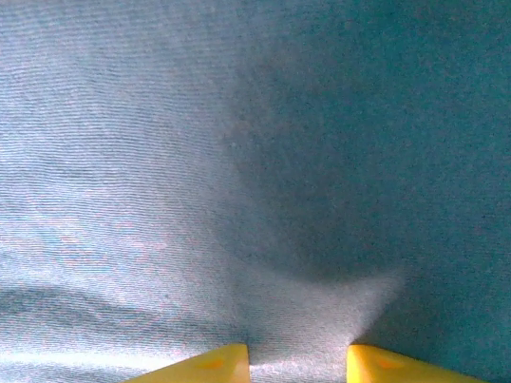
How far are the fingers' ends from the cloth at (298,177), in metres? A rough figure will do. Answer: About 0.05m.
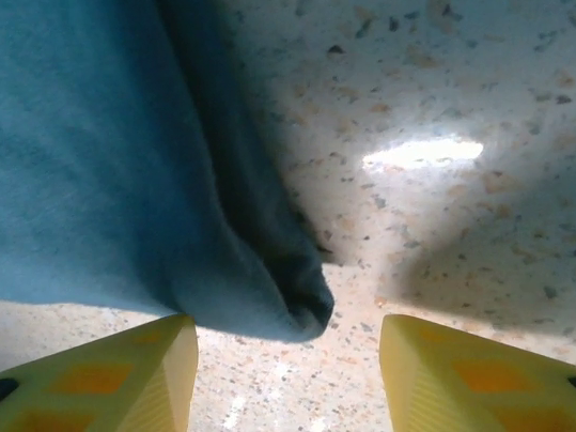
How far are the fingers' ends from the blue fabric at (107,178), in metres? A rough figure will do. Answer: About 0.05m.
